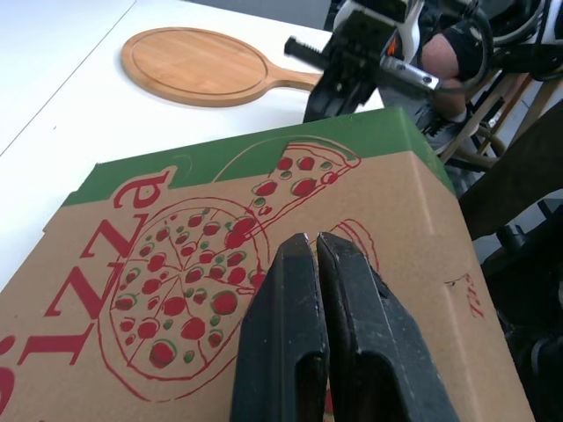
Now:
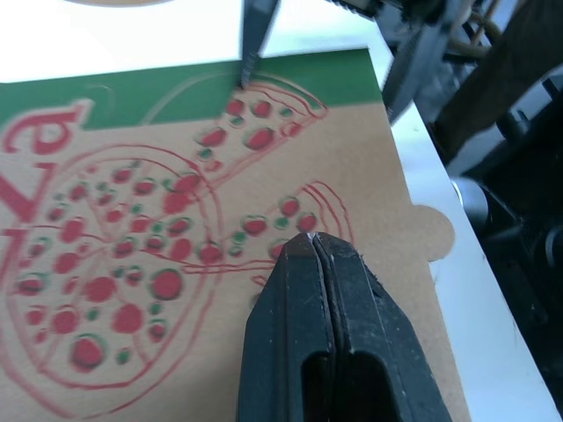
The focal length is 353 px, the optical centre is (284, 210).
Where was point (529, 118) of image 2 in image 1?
[525, 232]
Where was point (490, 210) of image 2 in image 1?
hidden
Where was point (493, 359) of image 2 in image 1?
out of view
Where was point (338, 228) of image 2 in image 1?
hidden
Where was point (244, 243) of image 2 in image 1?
hidden
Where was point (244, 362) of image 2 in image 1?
on the gripper
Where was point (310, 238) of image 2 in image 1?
on the gripper
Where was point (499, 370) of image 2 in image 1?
out of view
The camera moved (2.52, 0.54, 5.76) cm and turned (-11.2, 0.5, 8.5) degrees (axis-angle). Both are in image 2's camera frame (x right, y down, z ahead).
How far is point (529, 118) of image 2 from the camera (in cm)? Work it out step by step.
In image 1: (525, 232)
Lens distortion: small
With the camera's turn undone = (525, 232) rotated by (11.2, -0.5, -8.5) degrees = (520, 127)
Disparity in x = 520 − 529 = -9 px, too small to triangulate
Estimated depth ≈ 61.6 cm
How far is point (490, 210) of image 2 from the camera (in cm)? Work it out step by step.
In image 1: hidden, so can't triangulate
Estimated depth ≈ 40.3 cm
